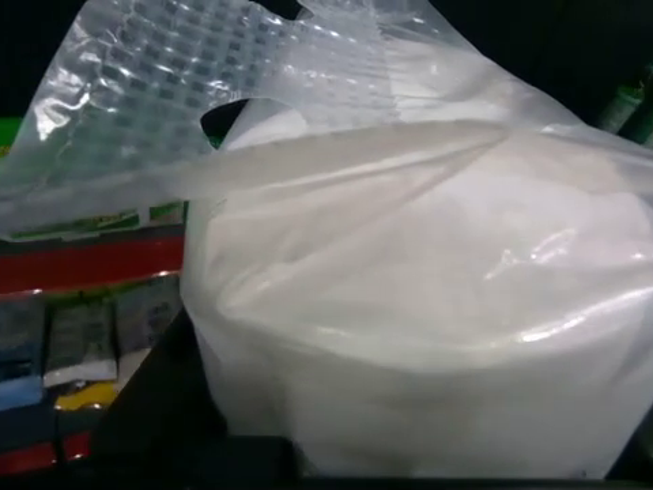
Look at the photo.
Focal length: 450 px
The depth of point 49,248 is 39.7 centimetres.
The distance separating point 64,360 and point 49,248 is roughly 39.0 centimetres.
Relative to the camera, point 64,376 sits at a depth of 69.9 centimetres.
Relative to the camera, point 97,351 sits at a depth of 72.1 centimetres.
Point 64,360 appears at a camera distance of 70.6 centimetres.
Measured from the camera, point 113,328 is 75.4 centimetres away.
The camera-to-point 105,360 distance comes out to 71.8 centimetres.
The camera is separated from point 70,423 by 69.5 centimetres.
